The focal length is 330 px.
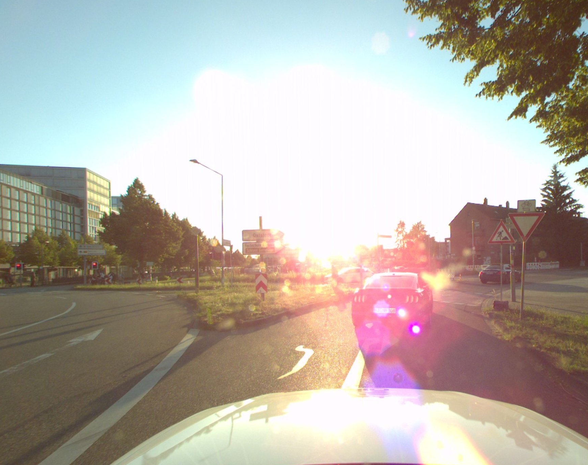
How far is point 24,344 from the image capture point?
831 cm

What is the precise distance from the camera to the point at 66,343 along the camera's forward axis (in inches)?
326

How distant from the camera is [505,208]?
63.4m

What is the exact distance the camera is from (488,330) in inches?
281

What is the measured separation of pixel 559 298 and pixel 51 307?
22.8 m

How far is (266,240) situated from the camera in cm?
1344

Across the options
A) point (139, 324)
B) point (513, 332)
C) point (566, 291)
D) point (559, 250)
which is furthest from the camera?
point (559, 250)

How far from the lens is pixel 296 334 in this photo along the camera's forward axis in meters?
7.95

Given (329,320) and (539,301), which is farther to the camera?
(539,301)

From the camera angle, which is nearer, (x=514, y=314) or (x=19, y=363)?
(x=19, y=363)

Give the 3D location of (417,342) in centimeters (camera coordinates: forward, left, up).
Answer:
(638, -260, -227)

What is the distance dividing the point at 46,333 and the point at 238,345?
5.84 m

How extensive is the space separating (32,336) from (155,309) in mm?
5939

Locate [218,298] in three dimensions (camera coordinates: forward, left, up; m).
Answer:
(16.80, 3.50, -3.22)

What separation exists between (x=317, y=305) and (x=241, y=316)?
3.67 meters

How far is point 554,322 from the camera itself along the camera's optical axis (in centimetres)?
695

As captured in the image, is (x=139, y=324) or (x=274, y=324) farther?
(x=139, y=324)

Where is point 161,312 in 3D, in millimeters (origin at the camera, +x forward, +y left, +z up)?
(14004, 5021, -3169)

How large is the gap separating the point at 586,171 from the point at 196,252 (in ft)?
236

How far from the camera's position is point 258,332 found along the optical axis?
8475 mm

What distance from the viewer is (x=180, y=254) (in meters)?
64.7

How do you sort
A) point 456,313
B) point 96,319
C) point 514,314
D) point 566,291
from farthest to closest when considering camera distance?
point 566,291, point 96,319, point 456,313, point 514,314

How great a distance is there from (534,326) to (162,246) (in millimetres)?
50860
